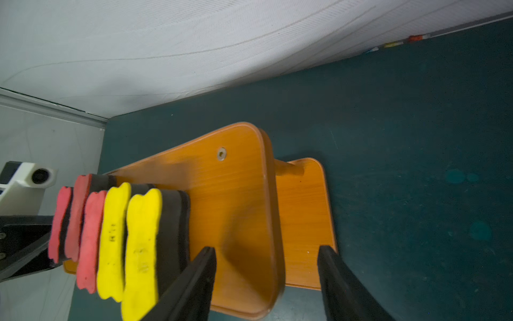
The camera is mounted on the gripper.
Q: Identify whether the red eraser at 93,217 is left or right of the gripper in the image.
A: Left
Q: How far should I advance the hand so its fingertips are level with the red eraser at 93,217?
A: 2.1 inches
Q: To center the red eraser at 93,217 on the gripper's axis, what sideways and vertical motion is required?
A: 5.8 inches to the left; 0.9 inches down
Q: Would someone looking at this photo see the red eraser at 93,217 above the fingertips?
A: Yes
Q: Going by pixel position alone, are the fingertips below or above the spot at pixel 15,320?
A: Above
